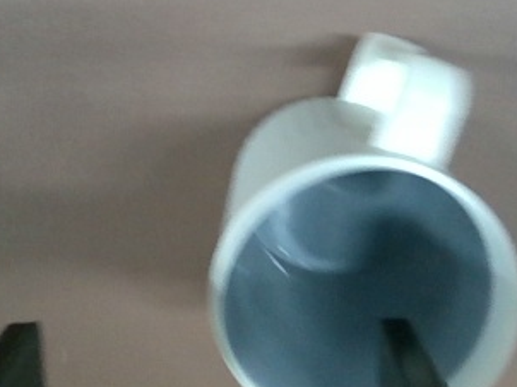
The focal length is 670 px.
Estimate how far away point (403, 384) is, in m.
0.12
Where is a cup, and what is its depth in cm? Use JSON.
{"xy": [351, 230], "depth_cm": 25.7}
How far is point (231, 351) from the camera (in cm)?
17.1
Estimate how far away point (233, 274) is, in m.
0.19
